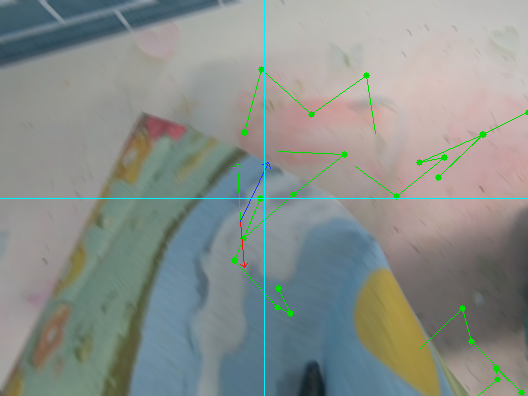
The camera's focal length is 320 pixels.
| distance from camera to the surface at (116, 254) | 8.5 in |
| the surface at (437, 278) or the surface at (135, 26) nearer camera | the surface at (437, 278) |
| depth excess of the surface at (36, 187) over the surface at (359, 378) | 13.3 in |
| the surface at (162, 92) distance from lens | 15.8 in |
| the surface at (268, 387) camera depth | 4.4 in |
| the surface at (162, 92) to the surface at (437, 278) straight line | 14.3 in |
